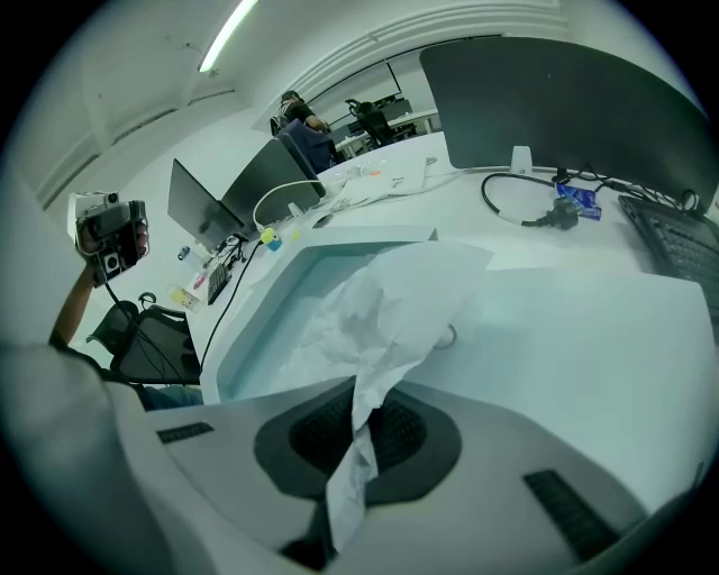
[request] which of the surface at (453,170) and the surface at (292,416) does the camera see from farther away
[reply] The surface at (453,170).
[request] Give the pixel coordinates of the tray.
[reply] (253,326)
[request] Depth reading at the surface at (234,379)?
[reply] Approx. 20.7 centimetres.
